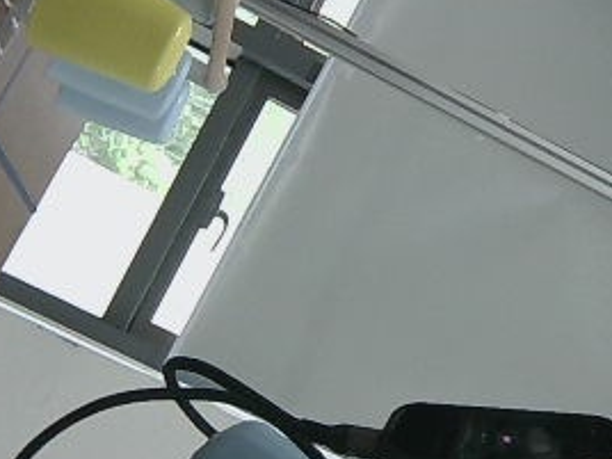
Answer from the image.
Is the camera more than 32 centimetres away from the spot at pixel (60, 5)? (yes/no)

yes

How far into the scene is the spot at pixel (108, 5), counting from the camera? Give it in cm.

68.0 centimetres

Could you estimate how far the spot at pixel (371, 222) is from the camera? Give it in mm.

2708 millimetres

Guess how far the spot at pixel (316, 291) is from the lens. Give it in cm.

266.6 centimetres

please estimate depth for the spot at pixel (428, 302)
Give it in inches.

105.8 inches

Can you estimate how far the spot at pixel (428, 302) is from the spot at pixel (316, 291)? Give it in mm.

287 millimetres

